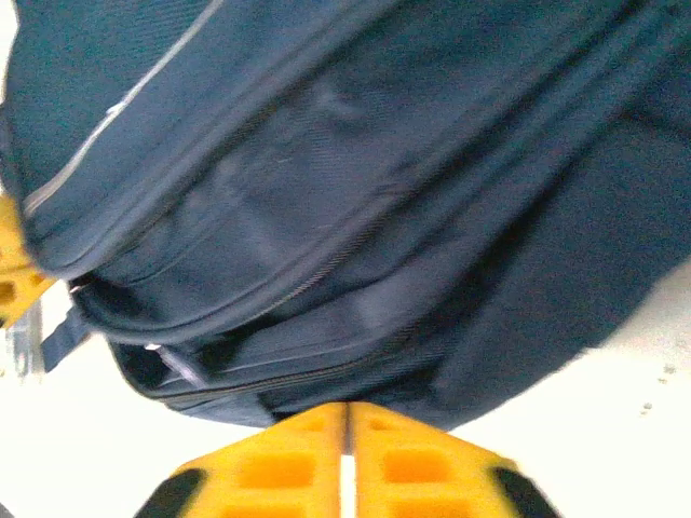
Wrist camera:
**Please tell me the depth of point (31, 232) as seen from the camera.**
Point (31, 232) lies at roughly 17.0 cm from the camera.

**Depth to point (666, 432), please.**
The depth of point (666, 432) is 13.9 cm.

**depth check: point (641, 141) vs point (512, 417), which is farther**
Checking point (641, 141) against point (512, 417), the farther from the camera turns out to be point (512, 417).

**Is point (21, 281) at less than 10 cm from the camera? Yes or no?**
no

